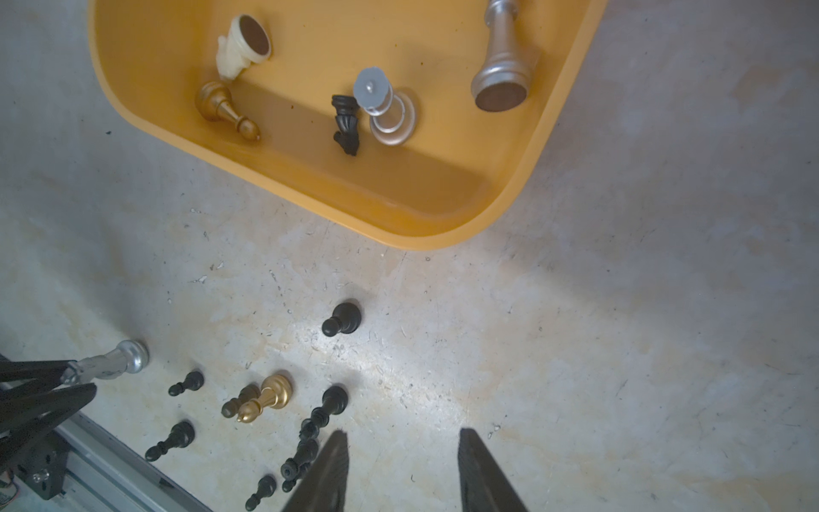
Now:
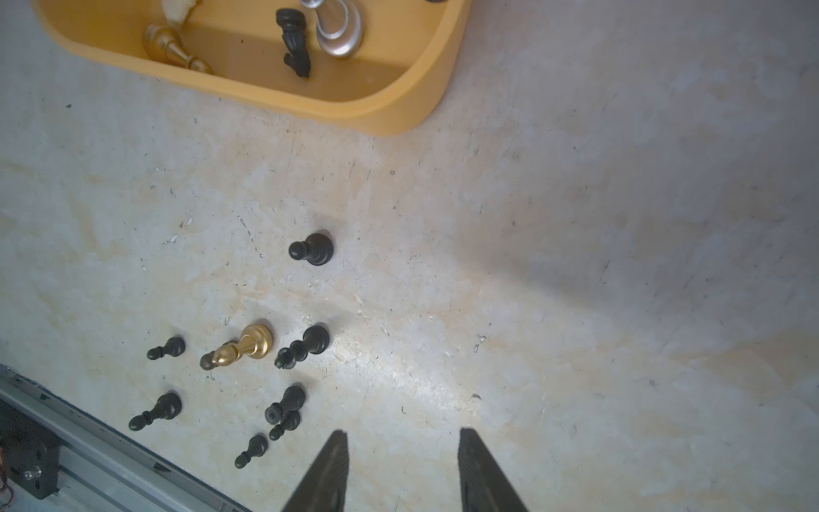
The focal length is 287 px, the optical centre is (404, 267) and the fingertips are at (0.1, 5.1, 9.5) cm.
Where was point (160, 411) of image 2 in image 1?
[174, 441]
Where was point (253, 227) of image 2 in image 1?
[284, 283]
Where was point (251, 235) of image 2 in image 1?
[281, 290]
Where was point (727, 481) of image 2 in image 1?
out of view
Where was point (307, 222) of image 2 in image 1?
[338, 289]
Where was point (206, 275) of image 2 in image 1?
[232, 319]
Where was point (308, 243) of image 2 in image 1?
[339, 318]
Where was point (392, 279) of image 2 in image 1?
[415, 357]
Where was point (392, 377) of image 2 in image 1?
[405, 446]
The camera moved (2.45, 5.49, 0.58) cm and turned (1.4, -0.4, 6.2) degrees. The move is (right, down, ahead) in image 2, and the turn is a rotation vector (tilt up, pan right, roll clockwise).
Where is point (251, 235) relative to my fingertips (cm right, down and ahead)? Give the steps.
Match in image 1: (281, 290)
Lens distortion: small
Without the rotation = (281, 290) rotated by (-1.4, 0.4, -6.2) degrees = (287, 310)
Parallax in y = 310 - 235 = 75 px
Pixels from centre = 310 - 267 = 43 px
Depth = (focal length · move down - pixels from centre · move ahead) / parallax = (287 · 5.49 - 43 · 0.58) / 75 = (1575.63 - 24.94) / 75 = 1550.69 / 75 = 20.7 cm
Right of the camera = (x - centre x) · depth / focal length = (251 - 404) · 20.7 / 287 = -11.0 cm
Down from the camera = (y - centre y) · depth / focal length = (235 - 267) · 20.7 / 287 = -2.3 cm
Offset = (right, down, depth) - fingertips = (-11.0, -2.3, 20.7) - (0.1, 5.1, 9.5) = (-11.1, -7.4, 11.2) cm
Would the fingertips close on that exact spot? no
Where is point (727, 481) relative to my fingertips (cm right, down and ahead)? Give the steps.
Match in image 1: out of view, so can't triangulate
Depth ≈ 16.1 cm
Right of the camera ≈ 18.2 cm
Down from the camera ≈ 11.2 cm
Offset = (right, down, depth) - fingertips = (18.2, 11.2, 16.1) - (0.1, 5.1, 9.5) = (18.1, 6.1, 6.6) cm
Would the fingertips close on that exact spot? no
